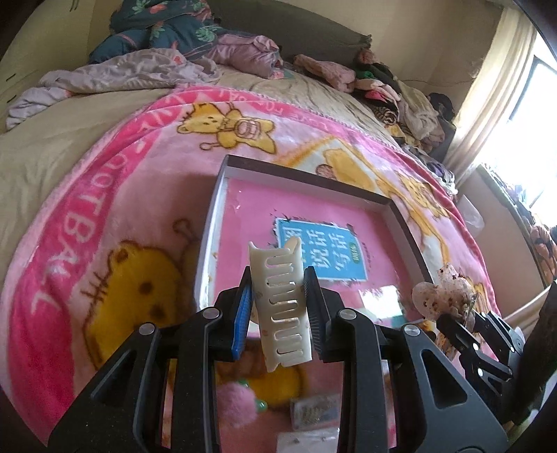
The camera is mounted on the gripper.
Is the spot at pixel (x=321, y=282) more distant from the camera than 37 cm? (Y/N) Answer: N.
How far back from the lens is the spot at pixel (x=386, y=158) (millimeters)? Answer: It's about 632 mm away.
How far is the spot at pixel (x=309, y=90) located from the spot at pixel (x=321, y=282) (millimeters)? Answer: Around 1092 mm.
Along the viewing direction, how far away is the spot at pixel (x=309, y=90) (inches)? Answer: It's roughly 39.1 in from the lens.
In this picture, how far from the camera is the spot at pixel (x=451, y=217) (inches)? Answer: Looks like 20.7 in.
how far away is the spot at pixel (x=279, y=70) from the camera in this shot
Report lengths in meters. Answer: 1.009 m, roughly.
